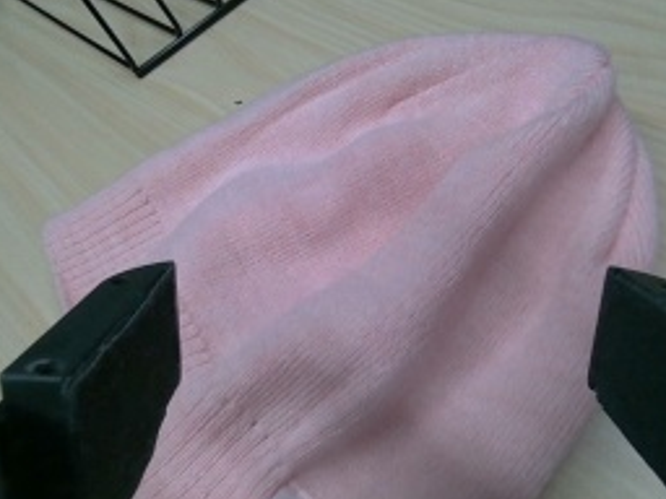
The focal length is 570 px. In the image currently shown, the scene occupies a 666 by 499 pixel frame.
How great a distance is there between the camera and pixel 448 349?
16.1 cm

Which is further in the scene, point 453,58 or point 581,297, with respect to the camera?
point 453,58

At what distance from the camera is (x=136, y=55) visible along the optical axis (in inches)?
12.60

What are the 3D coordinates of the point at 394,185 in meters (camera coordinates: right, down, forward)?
(0.021, -0.021, 0.190)

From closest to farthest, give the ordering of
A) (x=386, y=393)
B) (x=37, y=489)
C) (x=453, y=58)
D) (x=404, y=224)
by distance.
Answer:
(x=37, y=489) < (x=386, y=393) < (x=404, y=224) < (x=453, y=58)

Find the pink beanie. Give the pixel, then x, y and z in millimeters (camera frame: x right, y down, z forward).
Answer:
(391, 292), at (17, 12, 160)

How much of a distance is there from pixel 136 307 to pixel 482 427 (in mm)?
110

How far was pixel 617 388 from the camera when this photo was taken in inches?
3.45

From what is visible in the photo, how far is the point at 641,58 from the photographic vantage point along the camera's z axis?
24.3 cm

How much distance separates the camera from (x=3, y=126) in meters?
0.309

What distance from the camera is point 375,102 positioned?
211mm

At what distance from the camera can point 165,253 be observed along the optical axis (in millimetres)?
200

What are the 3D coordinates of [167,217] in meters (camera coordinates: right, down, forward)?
(-0.063, -0.013, 0.217)

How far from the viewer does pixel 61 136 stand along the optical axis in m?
0.293

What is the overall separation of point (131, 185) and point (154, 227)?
24 millimetres

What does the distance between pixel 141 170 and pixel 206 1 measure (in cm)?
15.5

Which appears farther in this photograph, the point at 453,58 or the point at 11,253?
the point at 11,253

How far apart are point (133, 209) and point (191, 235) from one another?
0.040 meters
